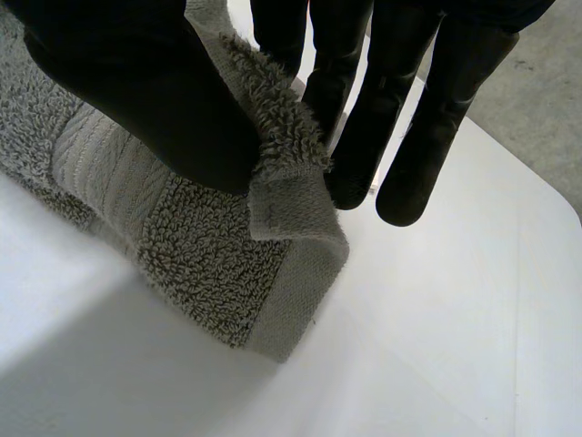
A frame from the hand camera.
<question>Quick one: the spot at pixel (533, 56) nearer the lens than the spot at pixel (579, 299)? Answer in JSON.</question>
<answer>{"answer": false}</answer>
<question>The spot at pixel (522, 210) and the spot at pixel (548, 92): which of them is farther from the lens? Answer in JSON.</question>
<answer>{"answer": "spot at pixel (548, 92)"}</answer>
<question>I'm wondering how far the spot at pixel (522, 210) is from the spot at pixel (505, 69). Give it in centimeters. Answer in JSON.</question>
<answer>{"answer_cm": 25}</answer>
<question>Can you measure the spot at pixel (567, 185) to the spot at pixel (552, 66), in centimeters? Answer in JSON.</question>
<answer>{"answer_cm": 20}</answer>
<question>Are the camera and the spot at pixel (567, 185) separated by more than 30cm? Answer in JSON.</question>
<answer>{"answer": true}</answer>
